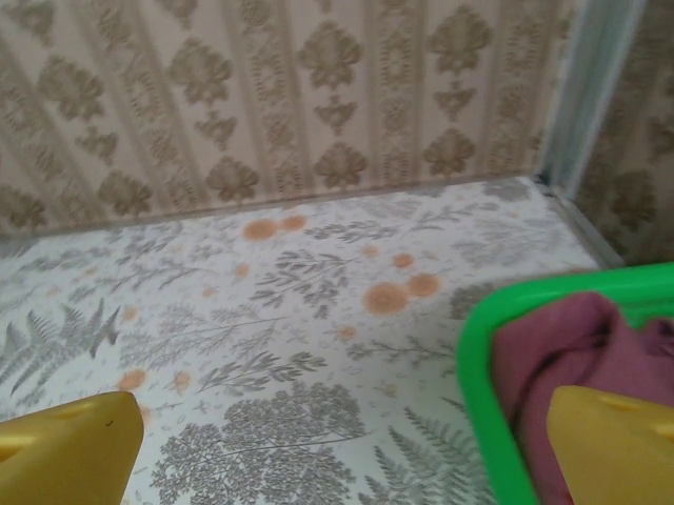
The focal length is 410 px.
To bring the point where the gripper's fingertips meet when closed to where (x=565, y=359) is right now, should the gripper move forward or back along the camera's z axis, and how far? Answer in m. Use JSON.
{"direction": "forward", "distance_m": 0.149}

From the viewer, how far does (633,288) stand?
0.256 m

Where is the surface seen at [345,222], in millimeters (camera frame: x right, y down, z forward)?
(7, -35, 484)

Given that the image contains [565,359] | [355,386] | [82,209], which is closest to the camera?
[565,359]

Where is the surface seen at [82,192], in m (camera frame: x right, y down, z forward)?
(-0.330, -0.077, 0.522)

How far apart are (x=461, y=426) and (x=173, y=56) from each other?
0.443m

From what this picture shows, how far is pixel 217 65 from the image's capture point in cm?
43.7

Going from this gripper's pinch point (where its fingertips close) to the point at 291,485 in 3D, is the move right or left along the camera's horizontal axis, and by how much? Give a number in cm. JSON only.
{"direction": "left", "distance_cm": 3.5}

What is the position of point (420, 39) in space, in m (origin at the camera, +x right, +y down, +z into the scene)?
(0.086, -0.228, 0.436)

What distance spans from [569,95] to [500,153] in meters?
0.099

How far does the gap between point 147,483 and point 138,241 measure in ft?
0.951

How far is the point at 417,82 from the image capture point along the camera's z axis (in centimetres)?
46.7

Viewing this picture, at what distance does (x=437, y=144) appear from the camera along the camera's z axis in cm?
52.2

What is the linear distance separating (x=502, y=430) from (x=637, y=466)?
149 millimetres

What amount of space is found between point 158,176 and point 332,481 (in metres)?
0.413

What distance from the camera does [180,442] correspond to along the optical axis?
0.307m

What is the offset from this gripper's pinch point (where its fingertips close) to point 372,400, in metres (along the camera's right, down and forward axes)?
(0.024, 0.080, 0.227)

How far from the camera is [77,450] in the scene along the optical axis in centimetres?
7.2

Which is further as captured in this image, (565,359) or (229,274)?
(229,274)

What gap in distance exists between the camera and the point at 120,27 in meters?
0.405

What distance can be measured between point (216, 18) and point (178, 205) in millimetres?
240

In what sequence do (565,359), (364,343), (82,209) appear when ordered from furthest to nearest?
(82,209) > (364,343) > (565,359)

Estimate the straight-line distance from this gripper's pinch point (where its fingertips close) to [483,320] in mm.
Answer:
178

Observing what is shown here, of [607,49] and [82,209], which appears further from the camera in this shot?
[82,209]

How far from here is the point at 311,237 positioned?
1.543 ft

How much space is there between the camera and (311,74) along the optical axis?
0.451 metres
